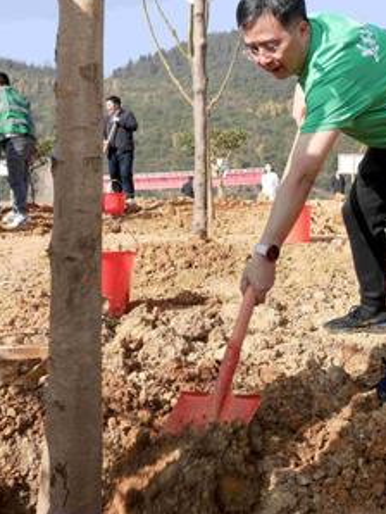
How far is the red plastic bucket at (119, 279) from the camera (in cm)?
398.8
